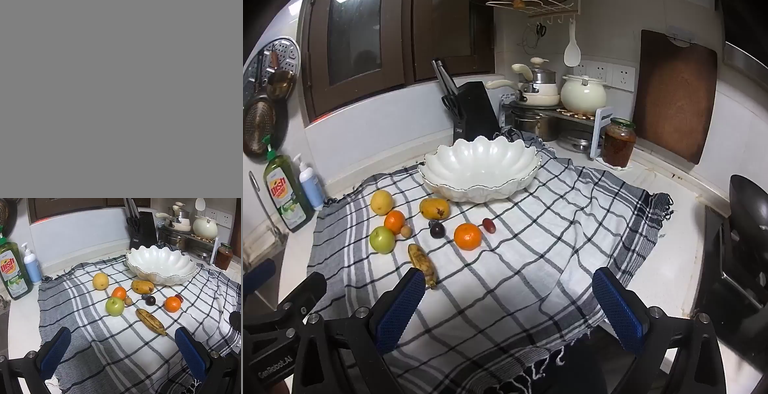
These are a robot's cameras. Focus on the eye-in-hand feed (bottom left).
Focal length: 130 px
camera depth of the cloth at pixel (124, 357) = 243 millimetres
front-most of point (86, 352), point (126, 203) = point (86, 352)
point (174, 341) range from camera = 264 millimetres
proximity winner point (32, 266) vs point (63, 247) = point (32, 266)
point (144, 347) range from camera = 260 millimetres
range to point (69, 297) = 398 millimetres
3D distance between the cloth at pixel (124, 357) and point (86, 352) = 84 millimetres
